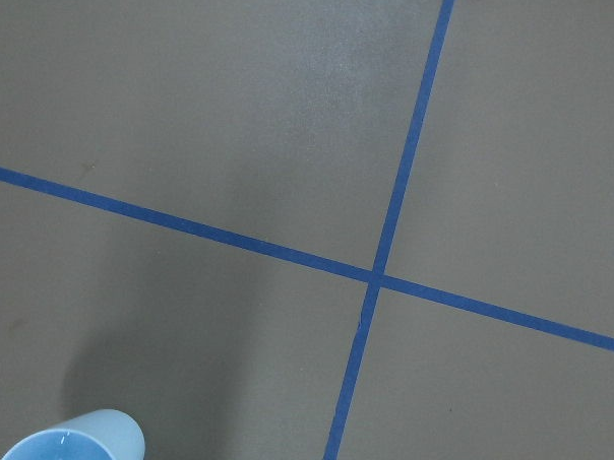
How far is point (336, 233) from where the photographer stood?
1.248ft

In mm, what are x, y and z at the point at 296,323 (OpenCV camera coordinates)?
(-8, 74, 370)

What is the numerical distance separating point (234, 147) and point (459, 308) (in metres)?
0.225

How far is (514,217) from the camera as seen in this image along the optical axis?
39.3 centimetres

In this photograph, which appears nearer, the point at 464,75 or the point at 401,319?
the point at 401,319

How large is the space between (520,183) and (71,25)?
15.57 inches

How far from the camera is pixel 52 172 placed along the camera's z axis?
36.8cm

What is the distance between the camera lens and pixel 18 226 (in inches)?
14.23

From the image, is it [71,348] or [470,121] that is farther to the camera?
[470,121]

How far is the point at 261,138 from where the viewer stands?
383 millimetres

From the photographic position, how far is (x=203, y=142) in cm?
37.9

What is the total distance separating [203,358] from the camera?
362mm

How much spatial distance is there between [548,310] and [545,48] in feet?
0.750

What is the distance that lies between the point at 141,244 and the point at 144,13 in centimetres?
19.2

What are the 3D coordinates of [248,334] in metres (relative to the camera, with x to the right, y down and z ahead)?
(-0.046, 0.082, 0.367)

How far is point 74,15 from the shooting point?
0.382 metres

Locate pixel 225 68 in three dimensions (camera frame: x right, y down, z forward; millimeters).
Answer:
(-68, -134, 387)

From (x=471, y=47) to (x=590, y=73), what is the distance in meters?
0.110

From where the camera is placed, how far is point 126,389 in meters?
0.355

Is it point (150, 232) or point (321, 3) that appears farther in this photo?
point (321, 3)

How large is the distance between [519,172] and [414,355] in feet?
0.587
